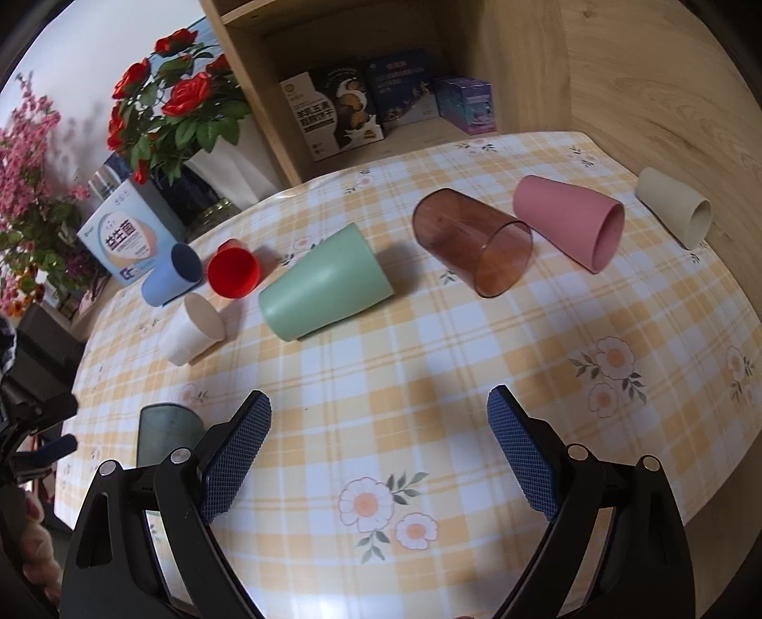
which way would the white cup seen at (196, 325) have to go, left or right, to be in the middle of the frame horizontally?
right
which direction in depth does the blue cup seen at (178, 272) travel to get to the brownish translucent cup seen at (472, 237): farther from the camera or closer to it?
closer
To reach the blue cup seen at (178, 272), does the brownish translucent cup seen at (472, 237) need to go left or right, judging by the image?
left
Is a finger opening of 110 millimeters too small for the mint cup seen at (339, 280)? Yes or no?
no
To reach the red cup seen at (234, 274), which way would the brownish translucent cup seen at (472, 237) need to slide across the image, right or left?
left
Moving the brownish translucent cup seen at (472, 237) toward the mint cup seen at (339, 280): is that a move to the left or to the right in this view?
left
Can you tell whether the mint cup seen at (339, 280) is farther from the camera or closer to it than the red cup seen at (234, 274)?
closer
